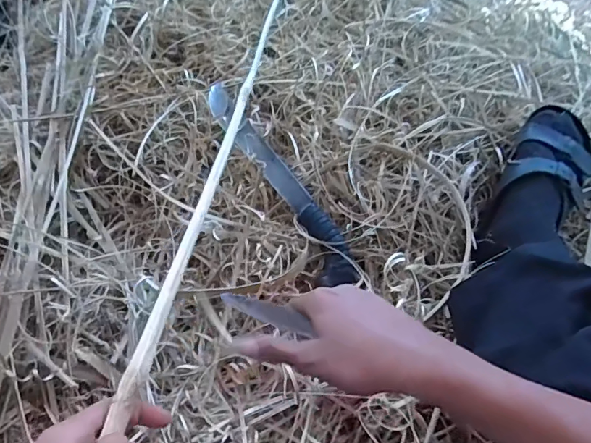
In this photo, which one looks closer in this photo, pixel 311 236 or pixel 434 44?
pixel 311 236

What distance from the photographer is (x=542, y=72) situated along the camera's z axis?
2.551ft

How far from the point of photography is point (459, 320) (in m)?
0.53

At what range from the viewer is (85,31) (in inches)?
30.13

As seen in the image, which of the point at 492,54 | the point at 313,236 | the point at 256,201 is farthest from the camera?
the point at 492,54

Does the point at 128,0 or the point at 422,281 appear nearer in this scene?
the point at 422,281

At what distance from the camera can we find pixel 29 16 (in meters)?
0.82

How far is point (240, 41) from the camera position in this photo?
758mm

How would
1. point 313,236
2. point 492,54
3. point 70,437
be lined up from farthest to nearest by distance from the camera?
point 492,54, point 313,236, point 70,437

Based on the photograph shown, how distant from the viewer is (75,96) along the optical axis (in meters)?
0.72

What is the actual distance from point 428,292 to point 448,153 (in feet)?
0.67

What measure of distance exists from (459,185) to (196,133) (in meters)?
0.40

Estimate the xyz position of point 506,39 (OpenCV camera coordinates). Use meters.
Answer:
(0.348, -0.302, 0.774)

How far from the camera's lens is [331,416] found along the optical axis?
0.55 metres

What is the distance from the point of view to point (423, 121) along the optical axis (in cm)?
68.4

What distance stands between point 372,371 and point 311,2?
2.275 ft

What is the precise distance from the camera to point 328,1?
78.8 cm

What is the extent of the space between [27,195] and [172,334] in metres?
0.32

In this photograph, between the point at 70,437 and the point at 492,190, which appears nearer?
the point at 70,437

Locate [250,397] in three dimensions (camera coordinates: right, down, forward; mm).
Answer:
(-57, 220, 561)

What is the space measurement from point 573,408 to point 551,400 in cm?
1.2

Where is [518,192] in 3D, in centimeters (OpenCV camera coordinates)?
(28.9, -3.7, 61.0)

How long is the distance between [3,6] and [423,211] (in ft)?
3.22
